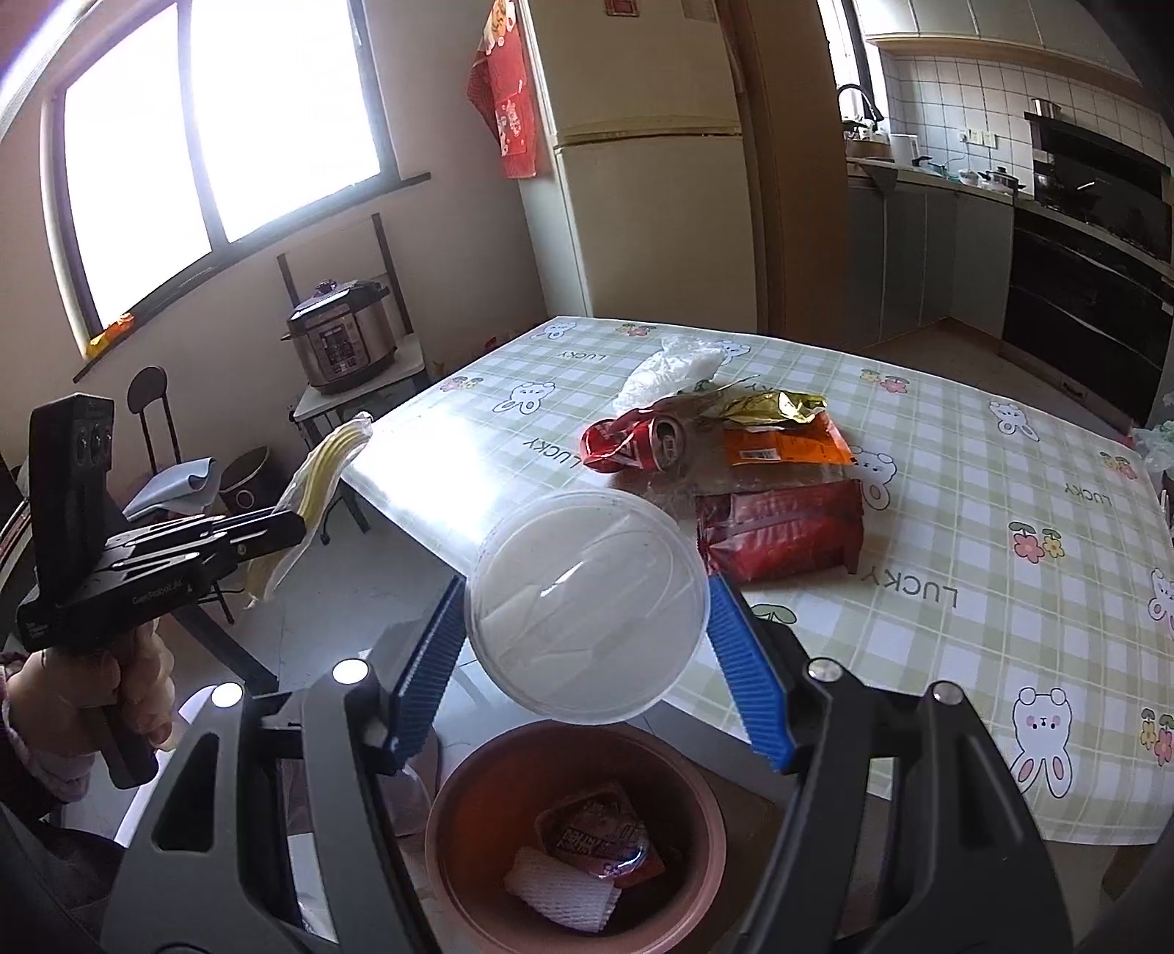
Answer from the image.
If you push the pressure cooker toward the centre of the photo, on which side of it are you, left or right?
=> Left.
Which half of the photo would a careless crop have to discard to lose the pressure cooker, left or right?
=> Left.
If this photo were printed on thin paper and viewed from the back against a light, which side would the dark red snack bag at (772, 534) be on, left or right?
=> Left.
